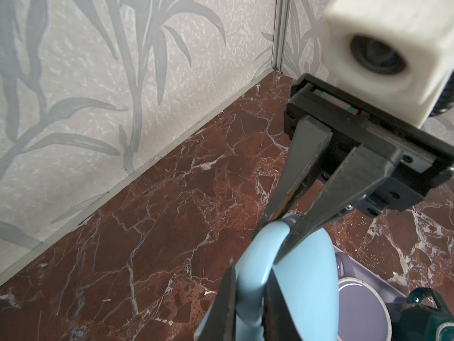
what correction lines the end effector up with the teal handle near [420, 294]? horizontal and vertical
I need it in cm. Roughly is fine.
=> Right 26cm, down 20cm
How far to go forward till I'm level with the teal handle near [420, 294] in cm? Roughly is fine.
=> 12cm
